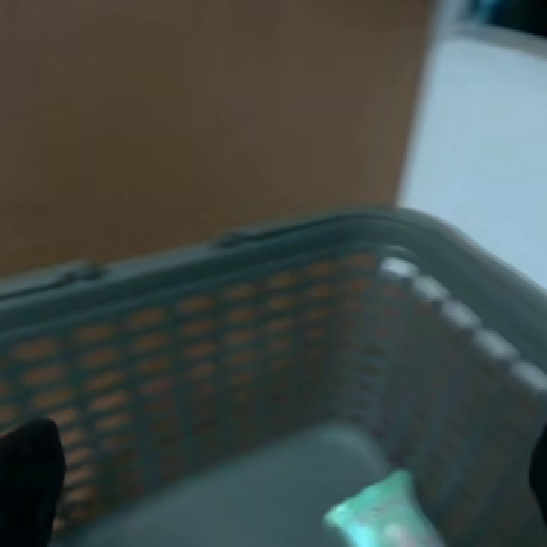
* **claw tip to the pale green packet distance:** 38.1cm
